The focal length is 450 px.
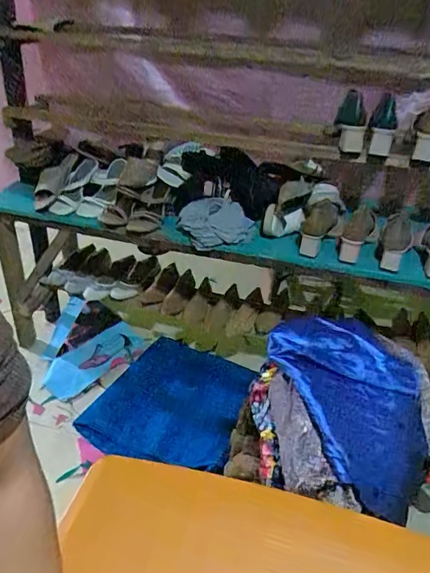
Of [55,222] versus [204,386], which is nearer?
[55,222]

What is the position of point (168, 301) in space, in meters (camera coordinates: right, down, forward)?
(-0.160, 0.052, 1.538)

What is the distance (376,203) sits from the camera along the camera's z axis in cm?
132.3

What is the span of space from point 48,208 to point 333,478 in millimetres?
1077

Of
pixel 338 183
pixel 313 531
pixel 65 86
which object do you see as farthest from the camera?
pixel 65 86

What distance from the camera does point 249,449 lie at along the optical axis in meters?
1.067

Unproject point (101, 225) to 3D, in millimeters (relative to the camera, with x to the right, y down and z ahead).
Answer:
(-329, -178, 1299)

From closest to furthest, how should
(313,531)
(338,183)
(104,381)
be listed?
(313,531), (338,183), (104,381)

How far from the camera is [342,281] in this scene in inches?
69.31

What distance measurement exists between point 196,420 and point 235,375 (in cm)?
22.6

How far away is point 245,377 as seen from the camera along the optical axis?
158.1 cm

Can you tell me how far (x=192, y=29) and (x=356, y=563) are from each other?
1144 mm

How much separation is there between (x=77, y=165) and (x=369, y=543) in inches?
49.76

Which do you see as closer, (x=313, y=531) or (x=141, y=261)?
(x=313, y=531)

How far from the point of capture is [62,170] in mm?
1367

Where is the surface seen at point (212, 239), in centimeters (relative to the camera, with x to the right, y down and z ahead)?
(-0.7, -12.4, 119.1)

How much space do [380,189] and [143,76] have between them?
2.545ft

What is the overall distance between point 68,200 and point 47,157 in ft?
0.635

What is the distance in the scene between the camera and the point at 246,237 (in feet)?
3.886

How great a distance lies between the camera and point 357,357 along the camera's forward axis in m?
0.859

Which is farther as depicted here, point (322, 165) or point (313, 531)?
point (322, 165)

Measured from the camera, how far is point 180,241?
1.243m

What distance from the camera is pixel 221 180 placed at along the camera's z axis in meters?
1.336
